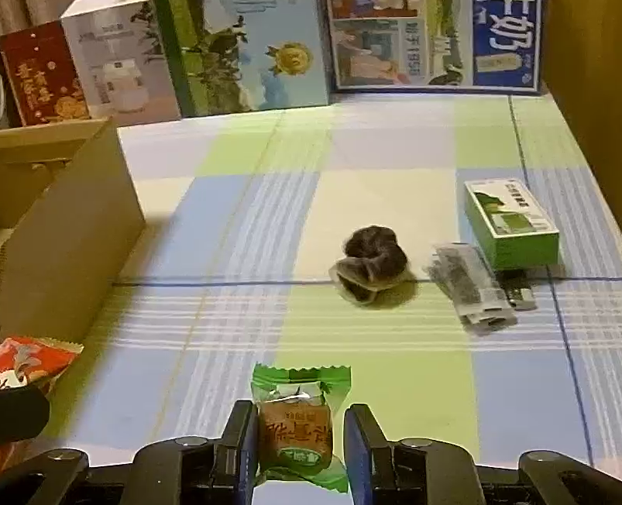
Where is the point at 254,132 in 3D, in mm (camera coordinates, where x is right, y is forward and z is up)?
(-71, 719, 152)

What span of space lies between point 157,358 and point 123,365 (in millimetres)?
30

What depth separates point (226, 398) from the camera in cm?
41.2

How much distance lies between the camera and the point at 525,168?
0.59m

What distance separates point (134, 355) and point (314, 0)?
0.47 m

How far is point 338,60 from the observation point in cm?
74.6

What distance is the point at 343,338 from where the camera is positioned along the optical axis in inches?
17.53

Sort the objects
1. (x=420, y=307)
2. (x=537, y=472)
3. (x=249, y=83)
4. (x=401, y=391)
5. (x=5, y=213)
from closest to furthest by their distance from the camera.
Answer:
(x=537, y=472)
(x=401, y=391)
(x=420, y=307)
(x=5, y=213)
(x=249, y=83)

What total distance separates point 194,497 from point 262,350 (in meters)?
0.36

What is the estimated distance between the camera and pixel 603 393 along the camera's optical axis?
0.37 metres

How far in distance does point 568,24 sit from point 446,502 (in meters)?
0.85

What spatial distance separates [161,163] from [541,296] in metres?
0.47

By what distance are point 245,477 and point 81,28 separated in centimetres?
74.3

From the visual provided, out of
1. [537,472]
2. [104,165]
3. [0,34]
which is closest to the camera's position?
[537,472]

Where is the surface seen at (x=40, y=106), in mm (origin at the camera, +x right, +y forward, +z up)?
(-396, 769, 219)

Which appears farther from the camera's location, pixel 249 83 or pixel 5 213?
pixel 249 83

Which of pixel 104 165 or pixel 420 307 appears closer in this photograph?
pixel 420 307

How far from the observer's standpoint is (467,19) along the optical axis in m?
0.68

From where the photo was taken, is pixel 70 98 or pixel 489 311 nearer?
pixel 489 311

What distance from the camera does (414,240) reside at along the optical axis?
1.723ft

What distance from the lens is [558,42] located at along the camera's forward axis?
0.77 m

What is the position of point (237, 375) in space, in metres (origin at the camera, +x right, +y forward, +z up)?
(-0.056, 0.428, -0.093)

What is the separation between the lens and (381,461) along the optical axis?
0.10 m
